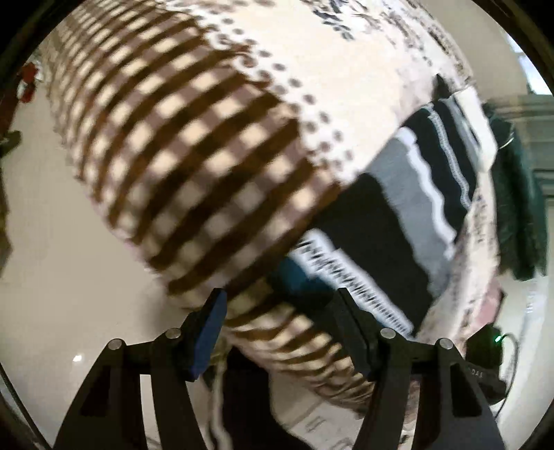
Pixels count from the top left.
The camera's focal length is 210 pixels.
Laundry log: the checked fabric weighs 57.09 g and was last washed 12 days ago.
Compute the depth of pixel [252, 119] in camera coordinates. The z-distance from the camera to pixel [252, 119] is 15.0 cm.
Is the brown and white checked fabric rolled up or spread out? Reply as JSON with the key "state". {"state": "spread out"}
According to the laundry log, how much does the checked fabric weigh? The checked fabric weighs 57.09 g.
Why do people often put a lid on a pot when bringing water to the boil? A lid traps heat and steam, so the water boils faster and less energy is used.
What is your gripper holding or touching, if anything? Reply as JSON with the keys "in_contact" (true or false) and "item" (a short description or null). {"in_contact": true, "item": "dark striped cloth"}
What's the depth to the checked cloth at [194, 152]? The camera sees the checked cloth at [194, 152] at a depth of 14.1 cm.
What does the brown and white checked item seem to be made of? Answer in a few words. Woven fabric
